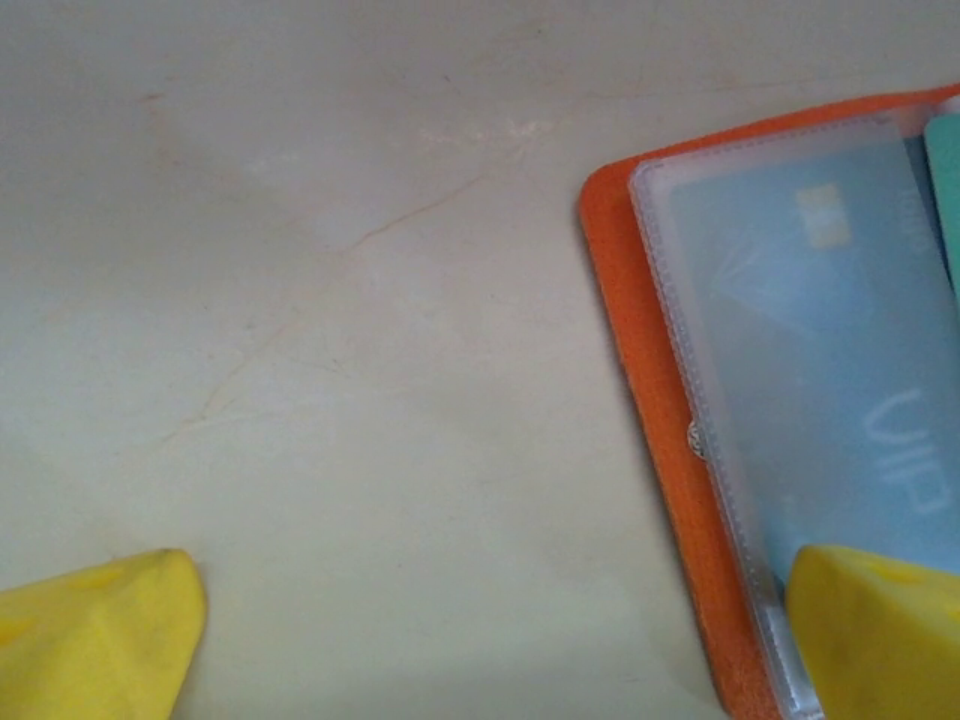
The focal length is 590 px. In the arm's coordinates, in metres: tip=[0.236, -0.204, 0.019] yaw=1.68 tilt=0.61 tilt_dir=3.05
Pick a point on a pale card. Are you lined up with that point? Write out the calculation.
Pale card: pixel (839, 375)
Going straight down, the gripper lands at: (485, 570)
Gap right in the image ~ 0.060 m
Gap up in the image ~ 0.032 m
Image right, in the arm's axes = (cos(yaw), sin(yaw)) = (cos(1.68), sin(1.68)) = (-0.109, 0.994)
Image up, in the arm's axes = (-sin(yaw), cos(yaw)) = (-0.994, -0.109)
Move = gap right * image right + gap up * image up = 0.060 * (-0.109, 0.994) + 0.032 * (-0.994, -0.109) = (-0.038, 0.056) m
New position = tip + move = (0.236, -0.204) + (-0.038, 0.056) = (0.198, -0.148) m
Length of the move = sqrt((-0.038)**2 + 0.056**2) = 0.068 m
Lined up (within 0.02 m)? 0.068 >= 0.02, so no
